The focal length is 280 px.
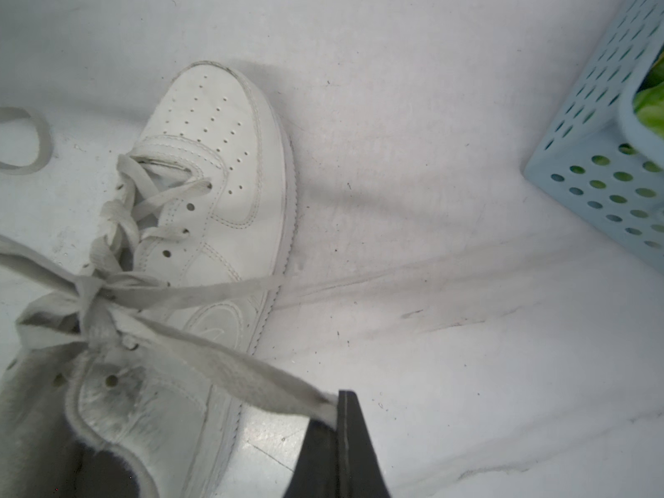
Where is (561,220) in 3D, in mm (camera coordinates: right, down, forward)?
(174, -20, 208)

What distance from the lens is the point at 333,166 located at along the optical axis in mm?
214

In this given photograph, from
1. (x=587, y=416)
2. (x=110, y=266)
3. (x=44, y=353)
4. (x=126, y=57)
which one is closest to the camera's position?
(x=44, y=353)

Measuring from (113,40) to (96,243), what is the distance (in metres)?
0.203

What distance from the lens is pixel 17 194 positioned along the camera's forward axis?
0.214 meters

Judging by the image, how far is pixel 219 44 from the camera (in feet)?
0.737

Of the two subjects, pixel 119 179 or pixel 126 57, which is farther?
pixel 126 57

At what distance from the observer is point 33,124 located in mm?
219

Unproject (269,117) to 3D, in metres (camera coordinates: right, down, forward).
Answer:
(-0.039, -0.076, 0.173)

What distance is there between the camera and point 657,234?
0.573 feet

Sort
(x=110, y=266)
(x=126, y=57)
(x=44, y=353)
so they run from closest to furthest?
1. (x=44, y=353)
2. (x=110, y=266)
3. (x=126, y=57)

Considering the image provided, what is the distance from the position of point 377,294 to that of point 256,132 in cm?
12.8

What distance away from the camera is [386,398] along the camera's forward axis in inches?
7.73

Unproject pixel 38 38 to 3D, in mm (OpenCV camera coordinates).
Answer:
(-236, -159, 226)

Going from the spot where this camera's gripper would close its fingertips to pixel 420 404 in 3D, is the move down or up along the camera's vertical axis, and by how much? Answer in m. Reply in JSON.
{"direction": "down", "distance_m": 0.052}

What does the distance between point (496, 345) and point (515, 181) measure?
11.6cm

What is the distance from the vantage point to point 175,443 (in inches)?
4.61

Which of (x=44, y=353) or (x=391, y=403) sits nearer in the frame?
(x=44, y=353)

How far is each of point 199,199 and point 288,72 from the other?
0.447 ft

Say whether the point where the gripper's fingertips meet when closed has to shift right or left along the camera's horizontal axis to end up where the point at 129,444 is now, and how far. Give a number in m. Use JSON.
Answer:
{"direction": "left", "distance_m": 0.076}

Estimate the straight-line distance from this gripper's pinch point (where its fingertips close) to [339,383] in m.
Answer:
0.110

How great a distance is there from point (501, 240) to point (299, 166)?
16.2 cm

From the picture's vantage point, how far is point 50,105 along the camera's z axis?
0.221m

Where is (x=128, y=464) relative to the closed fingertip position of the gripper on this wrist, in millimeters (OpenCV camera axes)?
(-79, 26, 11)

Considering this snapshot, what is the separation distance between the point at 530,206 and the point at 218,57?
267mm

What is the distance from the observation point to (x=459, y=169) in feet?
0.698
